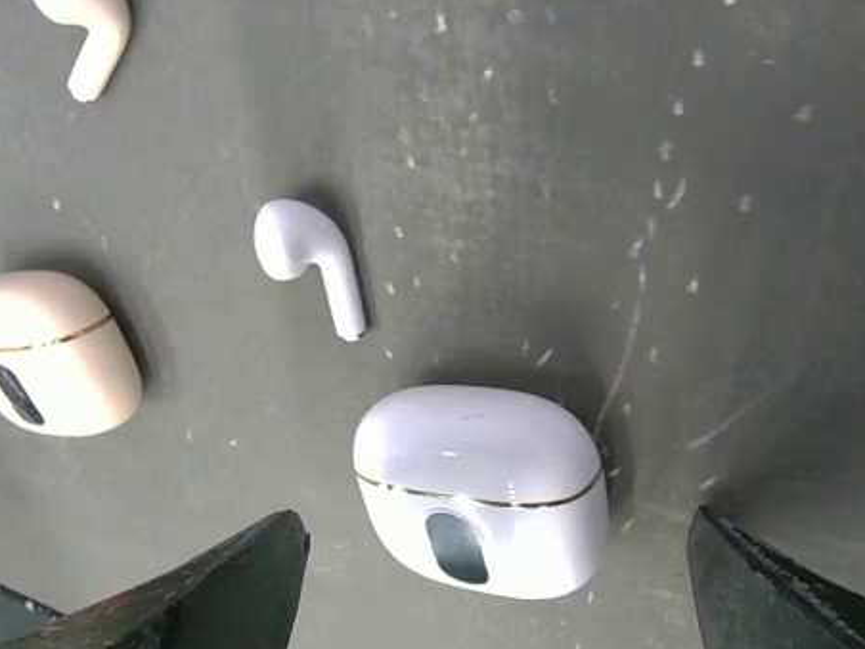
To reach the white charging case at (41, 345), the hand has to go left.
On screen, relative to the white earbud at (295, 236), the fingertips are lower.
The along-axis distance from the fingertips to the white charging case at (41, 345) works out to 2.1 inches.
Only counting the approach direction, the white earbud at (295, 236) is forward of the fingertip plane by 1.6 inches.
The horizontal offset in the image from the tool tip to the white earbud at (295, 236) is 1.5 inches left.
